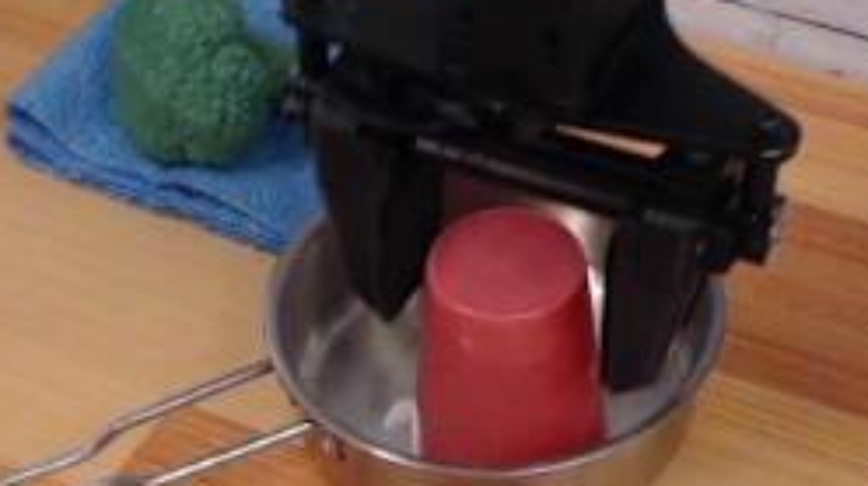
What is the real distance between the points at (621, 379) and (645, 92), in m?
0.062
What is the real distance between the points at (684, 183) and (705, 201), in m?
0.005
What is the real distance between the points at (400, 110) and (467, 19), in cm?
3.8
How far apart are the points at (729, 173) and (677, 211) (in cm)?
1.7
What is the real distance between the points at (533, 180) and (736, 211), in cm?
4.0
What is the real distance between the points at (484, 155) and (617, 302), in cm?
3.8
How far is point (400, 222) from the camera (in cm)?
42.6
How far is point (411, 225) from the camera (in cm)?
43.2
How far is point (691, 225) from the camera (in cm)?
38.2
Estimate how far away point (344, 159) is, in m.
0.407
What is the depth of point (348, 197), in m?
0.414
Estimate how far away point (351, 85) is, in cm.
40.6
